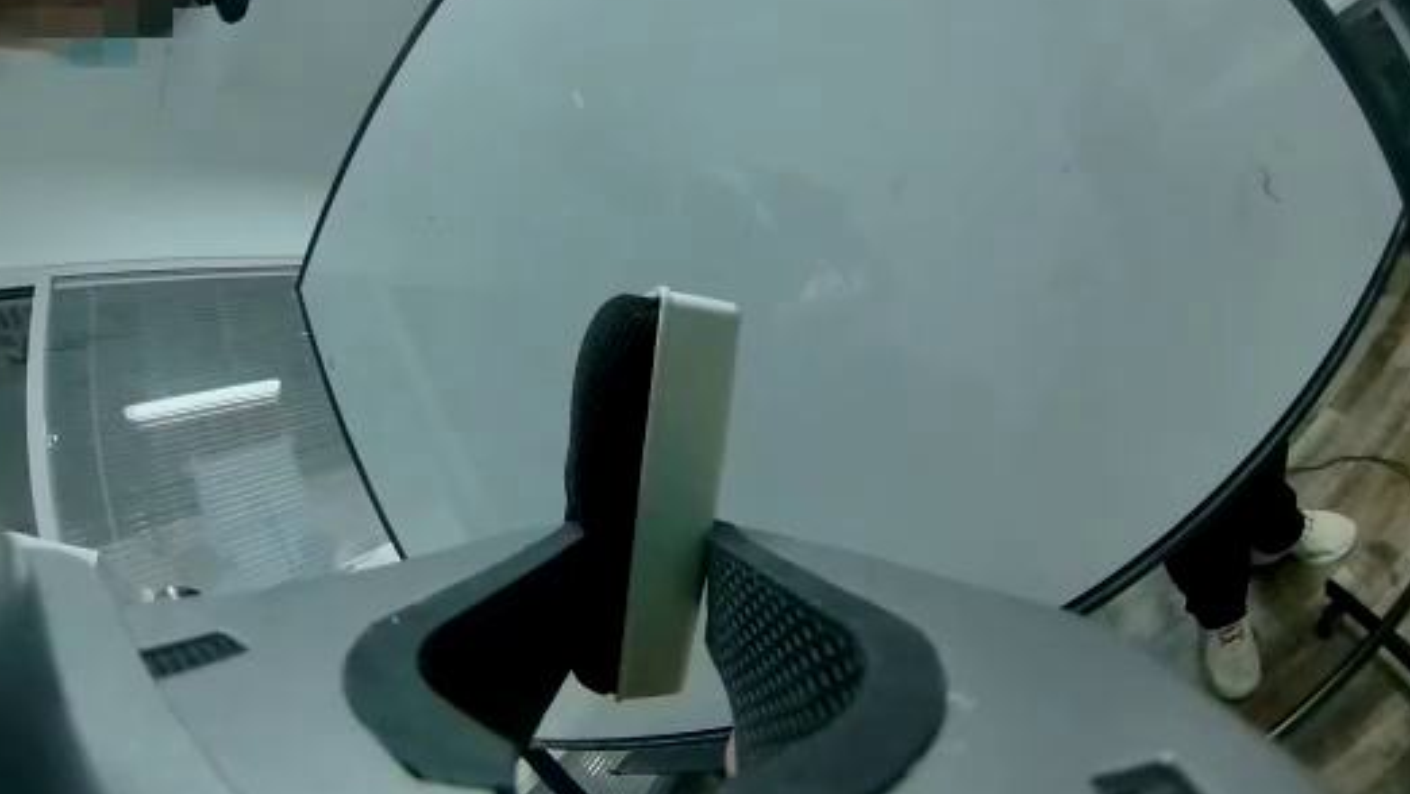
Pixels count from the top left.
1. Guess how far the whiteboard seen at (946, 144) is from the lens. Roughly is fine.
~19 cm
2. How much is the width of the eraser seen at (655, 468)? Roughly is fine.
~4 cm
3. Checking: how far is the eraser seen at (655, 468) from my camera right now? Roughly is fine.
~9 cm
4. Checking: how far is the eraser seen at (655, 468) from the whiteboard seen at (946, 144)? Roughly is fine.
~24 cm
